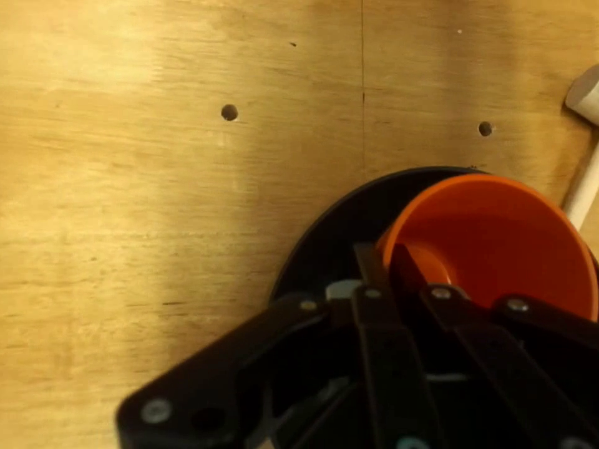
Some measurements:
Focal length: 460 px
Give me the depth of the cup at (503, 242). Measure in mm.
The z-distance from the camera to the cup at (503, 242) is 203 millimeters.
Let me know the depth of point (498, 92). Measure in mm.
In camera coordinates, point (498, 92) has a depth of 296 millimeters.
If you measured straight from point (498, 92) to point (164, 324) with a ruler, what would you get in mm?
Point (498, 92) and point (164, 324) are 250 millimeters apart.
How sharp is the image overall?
The image is somewhat soft and grainy rather than crisp.
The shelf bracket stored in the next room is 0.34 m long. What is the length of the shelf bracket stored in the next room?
0.34 m
Tell me the distance between the cup at (503, 242) and point (131, 429). Measure in mm.
In the real scene, the cup at (503, 242) and point (131, 429) are separated by 174 millimeters, point to point.
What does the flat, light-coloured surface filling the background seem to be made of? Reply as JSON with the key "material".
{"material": "wood"}
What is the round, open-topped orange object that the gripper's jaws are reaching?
It looks like an orange cup.
